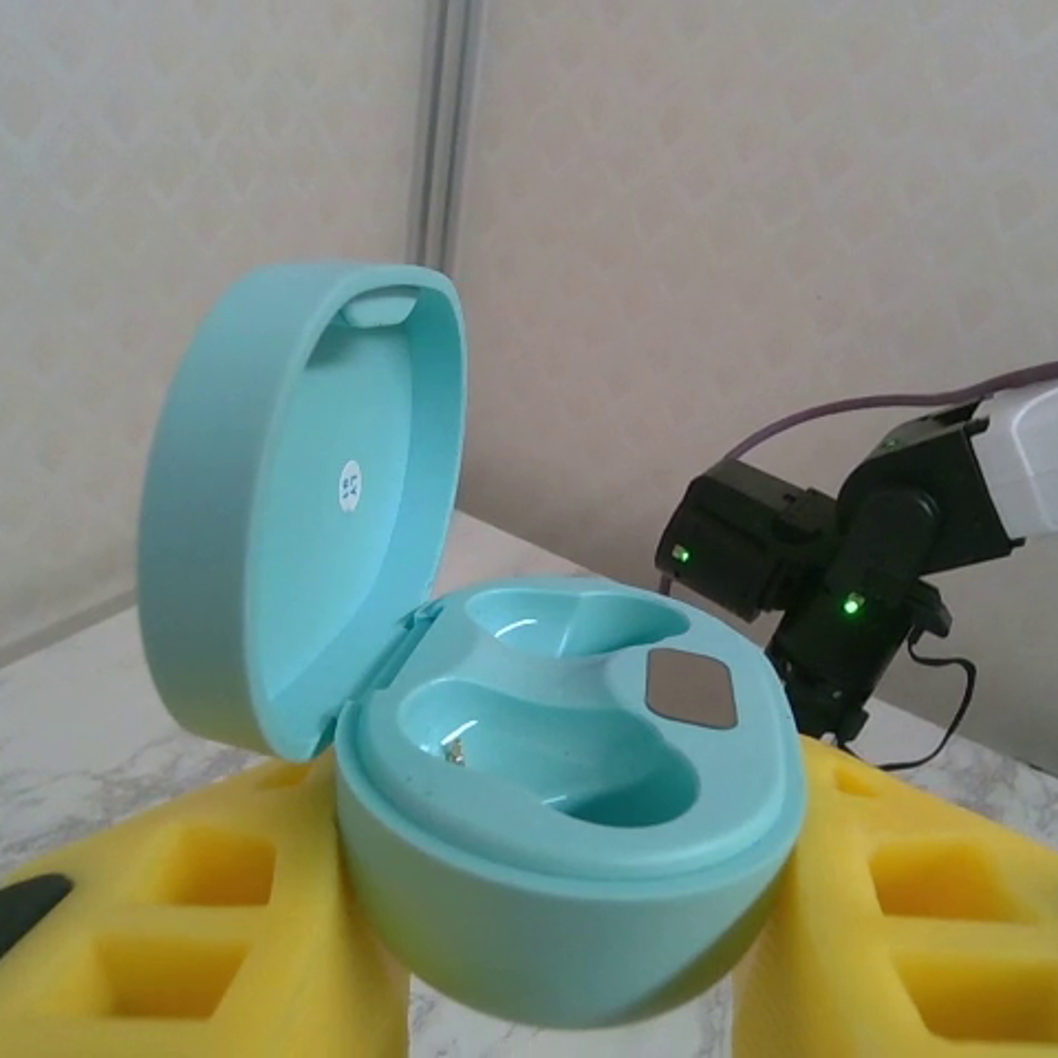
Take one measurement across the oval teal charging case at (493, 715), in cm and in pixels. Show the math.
Actual size ~ 6.0 cm
Edge pixels: (189, 353), (714, 979)
Apparent size = sqrt((714 - 189)**2 + (979 - 353)**2) = 817 px
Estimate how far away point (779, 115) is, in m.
0.645
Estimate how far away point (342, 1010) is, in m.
0.063
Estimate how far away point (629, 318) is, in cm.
76.4
